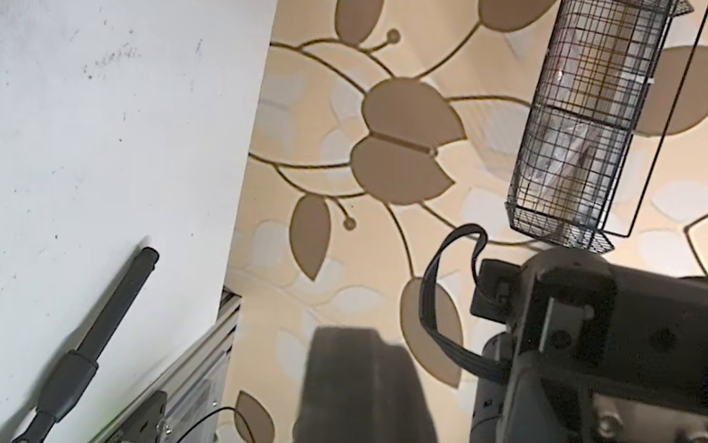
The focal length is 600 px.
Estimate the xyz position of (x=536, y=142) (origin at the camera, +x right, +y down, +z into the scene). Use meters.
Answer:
(0.194, -0.078, 0.614)

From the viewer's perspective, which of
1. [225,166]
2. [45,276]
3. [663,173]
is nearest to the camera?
[45,276]

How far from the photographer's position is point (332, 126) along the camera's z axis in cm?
77.0

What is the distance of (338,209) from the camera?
793mm

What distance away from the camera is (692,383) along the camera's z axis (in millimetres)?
170

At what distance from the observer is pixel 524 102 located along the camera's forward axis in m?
0.71

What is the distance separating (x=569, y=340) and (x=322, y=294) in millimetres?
660

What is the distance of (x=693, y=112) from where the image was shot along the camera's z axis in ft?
2.21

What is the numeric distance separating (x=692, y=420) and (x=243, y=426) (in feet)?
2.69

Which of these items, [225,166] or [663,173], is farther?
[663,173]

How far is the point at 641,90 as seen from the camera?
601mm

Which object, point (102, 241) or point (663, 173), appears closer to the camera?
point (102, 241)

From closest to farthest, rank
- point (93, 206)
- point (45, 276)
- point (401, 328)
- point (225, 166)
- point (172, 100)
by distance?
1. point (45, 276)
2. point (93, 206)
3. point (172, 100)
4. point (225, 166)
5. point (401, 328)

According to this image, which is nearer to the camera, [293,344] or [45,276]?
[45,276]

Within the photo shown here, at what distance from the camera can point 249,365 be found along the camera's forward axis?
0.87 meters

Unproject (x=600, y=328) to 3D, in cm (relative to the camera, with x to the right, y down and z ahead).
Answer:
(7.5, 3.0, 17.7)

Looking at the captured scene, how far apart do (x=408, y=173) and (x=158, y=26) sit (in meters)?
0.39

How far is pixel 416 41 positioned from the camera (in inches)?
28.53

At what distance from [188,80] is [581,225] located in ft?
1.43

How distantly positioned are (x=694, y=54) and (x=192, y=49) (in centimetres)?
55.1

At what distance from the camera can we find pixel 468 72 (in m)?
0.72

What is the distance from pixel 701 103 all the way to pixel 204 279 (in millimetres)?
602

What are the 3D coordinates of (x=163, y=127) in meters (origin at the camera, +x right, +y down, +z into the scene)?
(-0.153, -0.072, 0.490)
